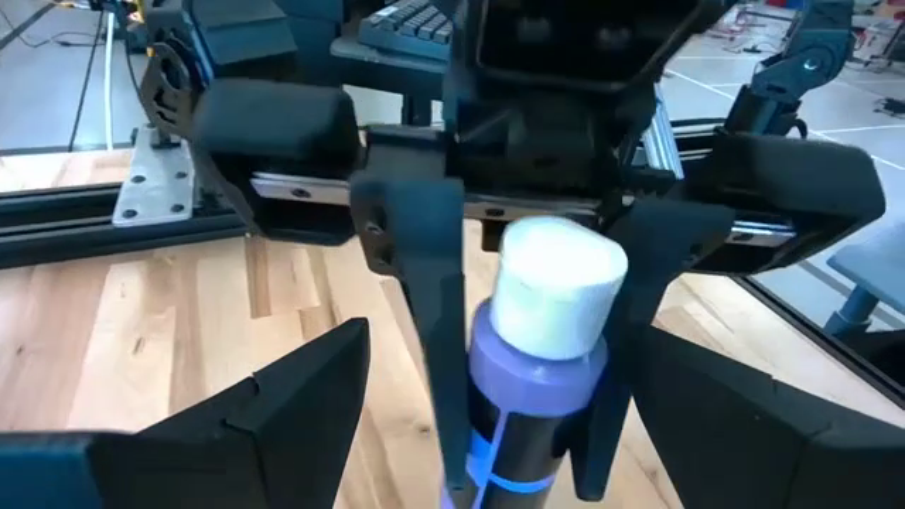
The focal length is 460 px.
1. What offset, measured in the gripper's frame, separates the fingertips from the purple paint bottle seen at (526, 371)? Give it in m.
right 0.005m / down 0.001m / back 0.012m
